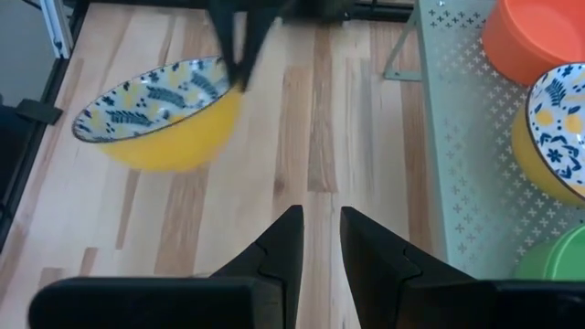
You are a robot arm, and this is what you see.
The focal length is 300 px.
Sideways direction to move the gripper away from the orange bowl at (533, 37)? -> left
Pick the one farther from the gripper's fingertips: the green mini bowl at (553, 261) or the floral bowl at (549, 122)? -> floral bowl
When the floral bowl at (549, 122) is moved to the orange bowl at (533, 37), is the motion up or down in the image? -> up
